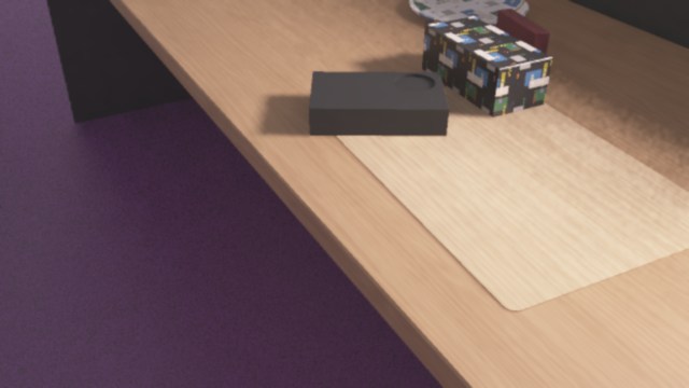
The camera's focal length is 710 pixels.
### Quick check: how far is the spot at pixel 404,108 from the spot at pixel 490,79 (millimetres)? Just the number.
115

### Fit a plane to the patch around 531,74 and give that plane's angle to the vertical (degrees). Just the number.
0

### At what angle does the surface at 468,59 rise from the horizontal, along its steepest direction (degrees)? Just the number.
89

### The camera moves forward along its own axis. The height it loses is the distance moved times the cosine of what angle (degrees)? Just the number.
56

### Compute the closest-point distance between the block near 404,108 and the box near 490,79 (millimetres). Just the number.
28

